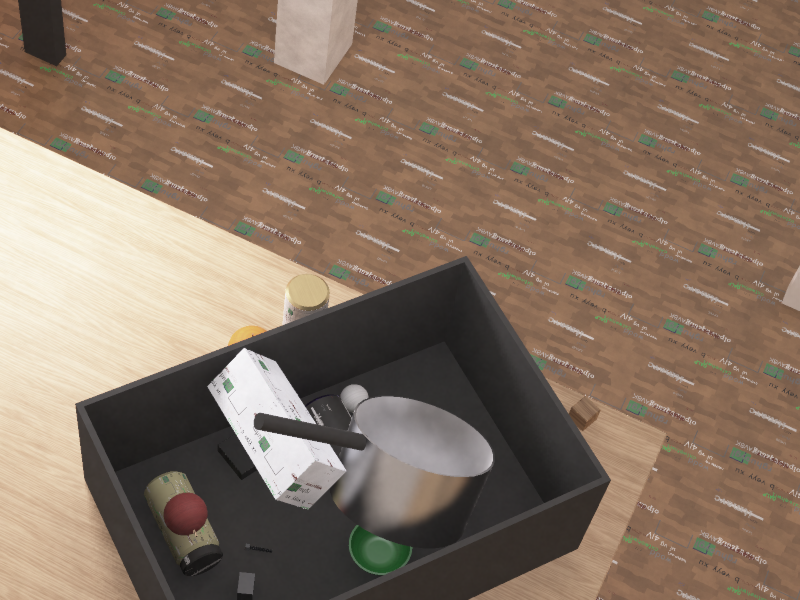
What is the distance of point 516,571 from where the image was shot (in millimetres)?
2233

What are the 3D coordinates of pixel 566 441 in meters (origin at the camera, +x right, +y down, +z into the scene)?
(0.230, 0.196, 2.175)

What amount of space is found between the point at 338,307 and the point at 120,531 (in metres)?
0.43

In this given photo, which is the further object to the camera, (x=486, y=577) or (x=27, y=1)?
(x=27, y=1)

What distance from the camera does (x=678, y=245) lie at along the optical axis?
147.72 inches

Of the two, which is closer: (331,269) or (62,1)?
(331,269)

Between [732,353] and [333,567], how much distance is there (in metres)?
1.63

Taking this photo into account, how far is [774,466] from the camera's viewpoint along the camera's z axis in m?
3.44

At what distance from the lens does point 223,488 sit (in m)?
2.28

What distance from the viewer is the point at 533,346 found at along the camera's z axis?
3548mm

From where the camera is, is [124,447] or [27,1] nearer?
[124,447]

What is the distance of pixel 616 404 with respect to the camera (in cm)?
348.7

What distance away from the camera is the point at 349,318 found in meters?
2.25

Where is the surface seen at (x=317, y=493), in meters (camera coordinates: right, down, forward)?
(-0.109, 0.255, 2.076)

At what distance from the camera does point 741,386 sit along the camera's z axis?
11.647 ft

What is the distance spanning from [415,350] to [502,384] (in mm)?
185

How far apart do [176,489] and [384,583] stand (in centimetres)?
36.8
